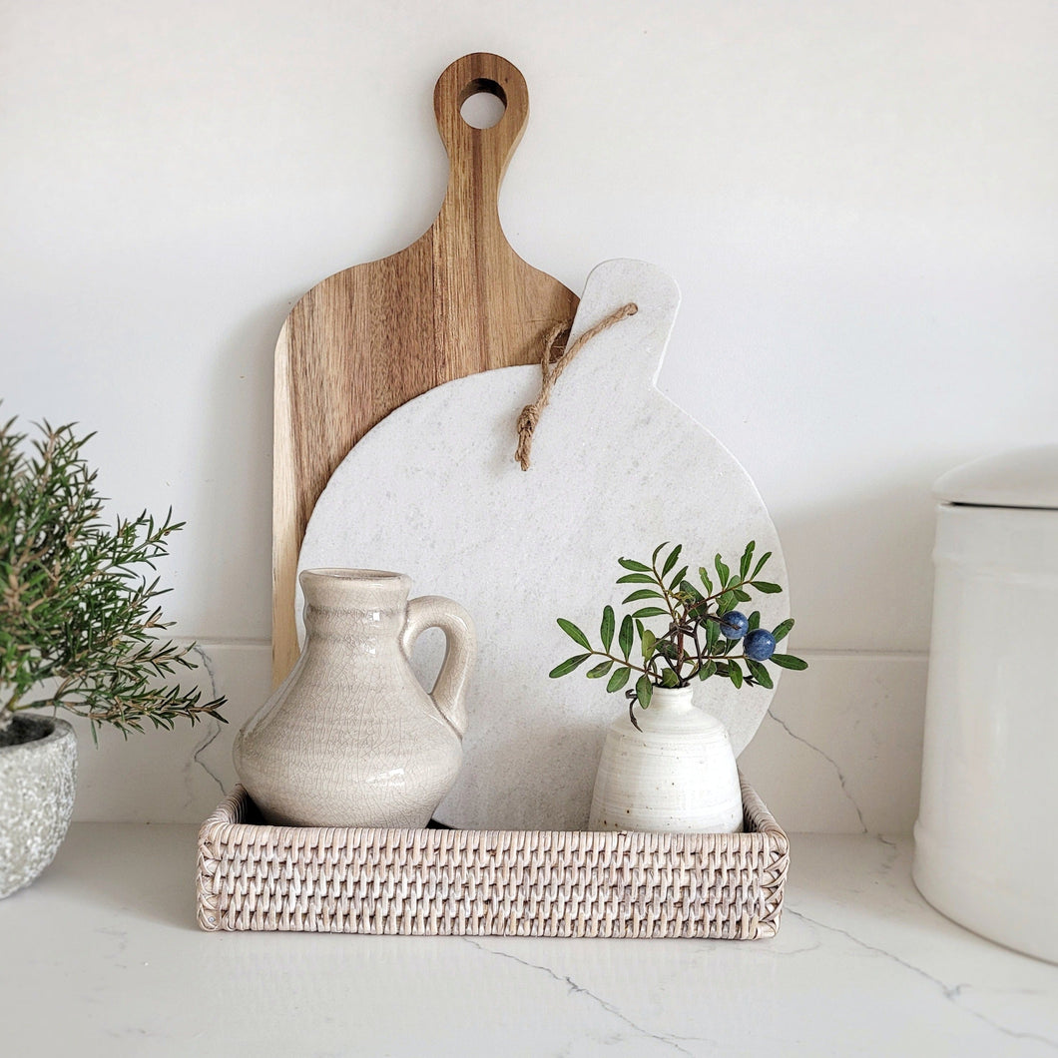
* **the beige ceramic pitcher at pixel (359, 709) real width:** 6.3 inches
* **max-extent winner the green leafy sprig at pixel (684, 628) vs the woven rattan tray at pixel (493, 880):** the woven rattan tray
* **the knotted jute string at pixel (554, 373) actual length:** 5.2 inches
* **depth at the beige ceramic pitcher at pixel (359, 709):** 34.8 inches
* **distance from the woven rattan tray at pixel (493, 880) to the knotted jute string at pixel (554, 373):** 13.5 inches
